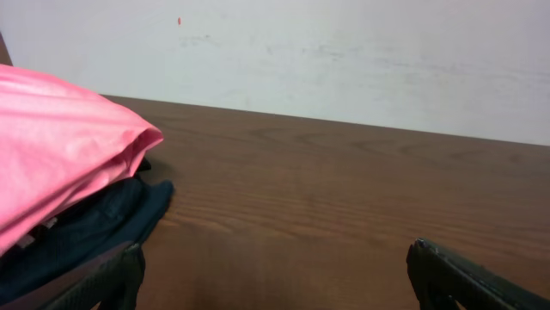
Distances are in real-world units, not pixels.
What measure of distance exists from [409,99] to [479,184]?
221mm

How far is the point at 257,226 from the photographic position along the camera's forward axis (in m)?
0.330

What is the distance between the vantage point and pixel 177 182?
384 mm

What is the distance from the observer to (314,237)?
32.8 cm

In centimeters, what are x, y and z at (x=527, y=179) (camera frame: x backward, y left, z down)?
(-50.3, -45.5, 4.4)

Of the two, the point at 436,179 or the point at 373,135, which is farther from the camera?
the point at 373,135

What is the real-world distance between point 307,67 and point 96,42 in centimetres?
42.7

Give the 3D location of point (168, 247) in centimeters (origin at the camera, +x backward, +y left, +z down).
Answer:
(-29.0, 11.4, 9.6)

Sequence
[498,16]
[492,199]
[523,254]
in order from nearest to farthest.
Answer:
[523,254]
[492,199]
[498,16]

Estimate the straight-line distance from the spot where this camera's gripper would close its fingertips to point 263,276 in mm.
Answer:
200

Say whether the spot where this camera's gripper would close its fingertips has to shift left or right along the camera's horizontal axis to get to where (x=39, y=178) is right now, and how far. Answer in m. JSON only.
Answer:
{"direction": "left", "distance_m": 0.179}

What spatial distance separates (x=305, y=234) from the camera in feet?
1.078

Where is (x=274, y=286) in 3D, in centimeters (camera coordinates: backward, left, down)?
(-26.7, 0.3, 12.5)

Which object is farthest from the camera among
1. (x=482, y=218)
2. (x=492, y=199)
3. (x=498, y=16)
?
(x=498, y=16)

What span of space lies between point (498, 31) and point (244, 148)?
531 mm

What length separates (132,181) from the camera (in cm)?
30.0

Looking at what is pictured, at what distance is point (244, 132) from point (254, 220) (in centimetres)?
23.3

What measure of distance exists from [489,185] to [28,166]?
0.611m

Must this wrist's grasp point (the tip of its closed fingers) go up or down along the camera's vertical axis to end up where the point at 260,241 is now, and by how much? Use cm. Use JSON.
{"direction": "down", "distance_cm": 6.2}

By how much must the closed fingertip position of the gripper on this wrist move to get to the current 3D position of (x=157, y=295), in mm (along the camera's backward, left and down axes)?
(-150, 105, 91)

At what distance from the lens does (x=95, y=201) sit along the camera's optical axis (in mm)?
264

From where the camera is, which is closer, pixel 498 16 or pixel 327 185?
pixel 327 185

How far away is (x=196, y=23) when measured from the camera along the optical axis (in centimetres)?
53.5

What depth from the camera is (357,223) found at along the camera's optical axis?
35.5cm

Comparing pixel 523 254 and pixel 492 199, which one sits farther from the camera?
pixel 492 199

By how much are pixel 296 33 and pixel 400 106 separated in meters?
0.273

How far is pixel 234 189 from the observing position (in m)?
0.385
